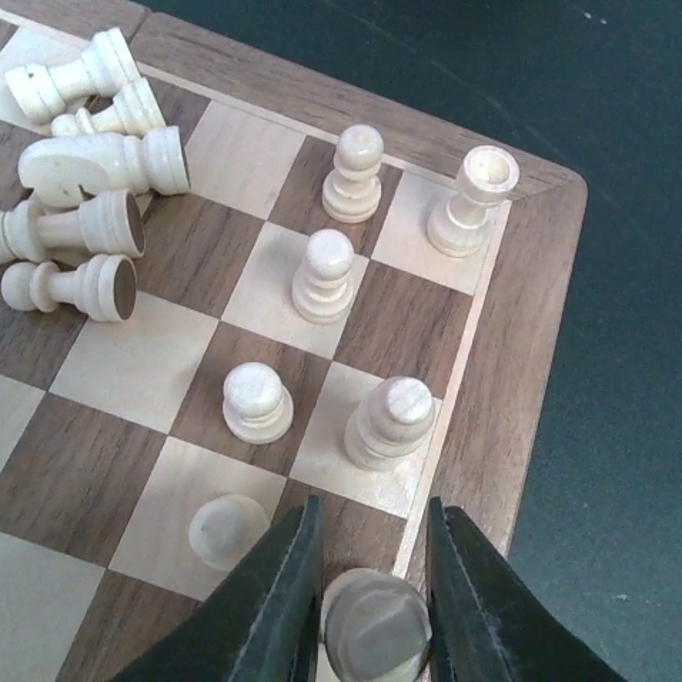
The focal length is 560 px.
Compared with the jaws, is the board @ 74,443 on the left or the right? Left, no doubt.
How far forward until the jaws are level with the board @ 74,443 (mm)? Roughly 31 millimetres.
